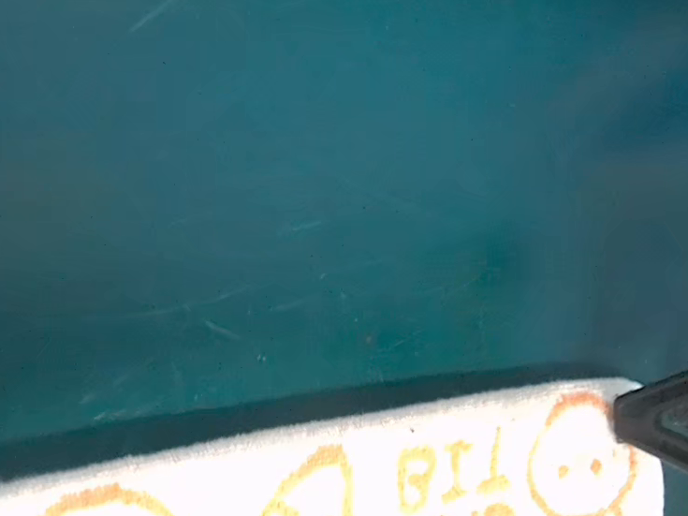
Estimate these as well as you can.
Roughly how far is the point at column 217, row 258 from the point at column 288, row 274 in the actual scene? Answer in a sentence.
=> The distance of the point at column 217, row 258 from the point at column 288, row 274 is about 2.5 centimetres.
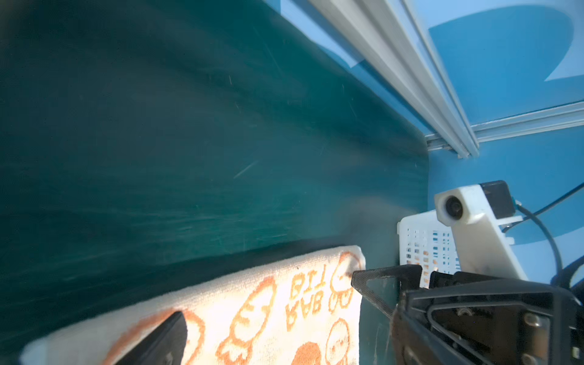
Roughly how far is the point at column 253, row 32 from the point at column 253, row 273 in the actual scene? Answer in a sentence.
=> The distance of the point at column 253, row 32 from the point at column 253, row 273 is about 17.0 centimetres.
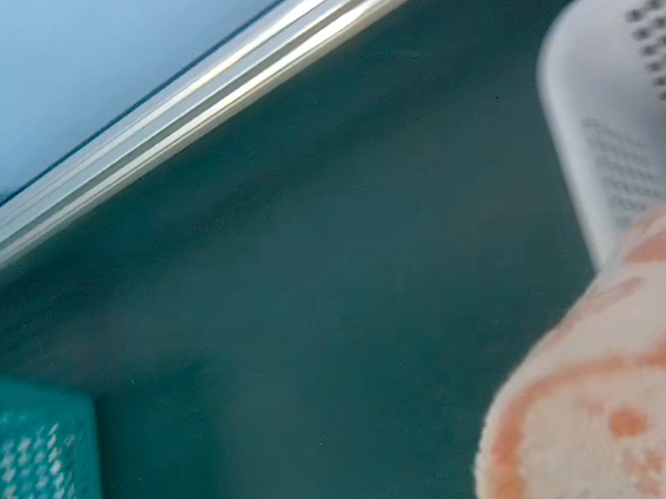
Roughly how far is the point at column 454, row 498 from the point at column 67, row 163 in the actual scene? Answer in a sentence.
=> The distance of the point at column 454, row 498 from the point at column 67, row 163 is about 44.1 centimetres.
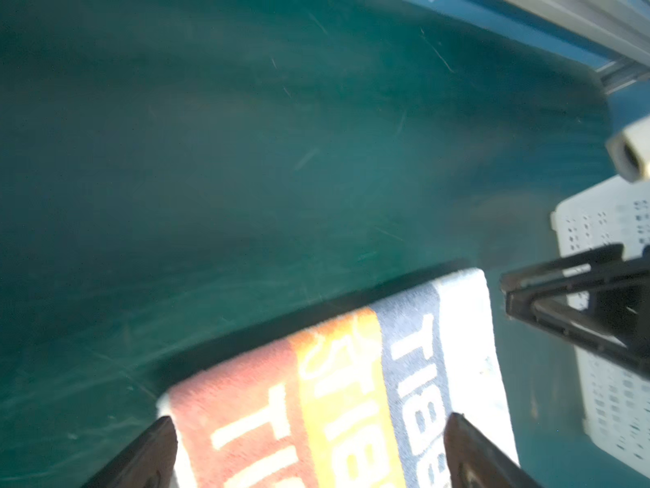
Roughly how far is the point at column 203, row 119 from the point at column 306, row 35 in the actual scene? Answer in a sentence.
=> The distance of the point at column 203, row 119 from the point at column 306, row 35 is about 9.6 centimetres.
